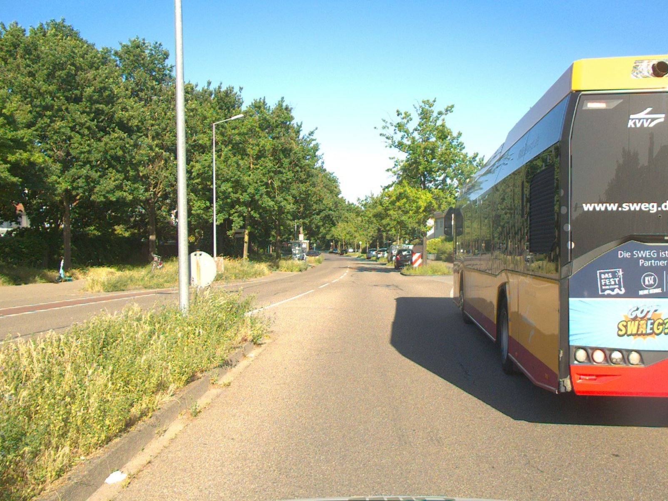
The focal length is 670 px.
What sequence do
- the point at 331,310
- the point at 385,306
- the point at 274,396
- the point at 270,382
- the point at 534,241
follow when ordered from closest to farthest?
the point at 534,241
the point at 274,396
the point at 270,382
the point at 331,310
the point at 385,306

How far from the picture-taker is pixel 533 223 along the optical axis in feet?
22.0

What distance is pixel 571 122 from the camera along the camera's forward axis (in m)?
5.22

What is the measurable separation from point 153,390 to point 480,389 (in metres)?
3.58

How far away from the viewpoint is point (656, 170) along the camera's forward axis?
505 cm

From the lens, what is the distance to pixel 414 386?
306 inches

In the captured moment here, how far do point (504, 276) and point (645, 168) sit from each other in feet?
12.4

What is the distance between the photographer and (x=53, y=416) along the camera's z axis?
4.52 meters

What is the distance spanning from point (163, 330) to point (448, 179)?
107 feet

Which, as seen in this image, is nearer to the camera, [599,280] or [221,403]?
[599,280]

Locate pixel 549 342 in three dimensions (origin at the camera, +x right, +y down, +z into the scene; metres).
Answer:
(1.93, 0.79, 5.96)

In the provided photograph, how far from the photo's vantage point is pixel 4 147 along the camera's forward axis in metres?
27.4

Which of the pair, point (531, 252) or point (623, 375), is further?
point (531, 252)

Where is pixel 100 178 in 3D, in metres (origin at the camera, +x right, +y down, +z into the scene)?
(-12.05, -3.56, 35.48)

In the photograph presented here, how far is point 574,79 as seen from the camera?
5.53 meters

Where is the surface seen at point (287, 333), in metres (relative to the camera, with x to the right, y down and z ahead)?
(-0.86, 1.47, 12.59)

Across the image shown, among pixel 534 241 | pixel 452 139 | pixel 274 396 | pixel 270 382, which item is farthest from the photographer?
pixel 452 139

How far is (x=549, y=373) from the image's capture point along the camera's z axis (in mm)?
5973

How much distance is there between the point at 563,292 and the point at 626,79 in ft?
5.55

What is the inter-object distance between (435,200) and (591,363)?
36.7 m

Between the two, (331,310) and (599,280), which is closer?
(599,280)

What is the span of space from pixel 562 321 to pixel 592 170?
121 centimetres

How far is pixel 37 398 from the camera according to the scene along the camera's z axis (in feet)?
16.3
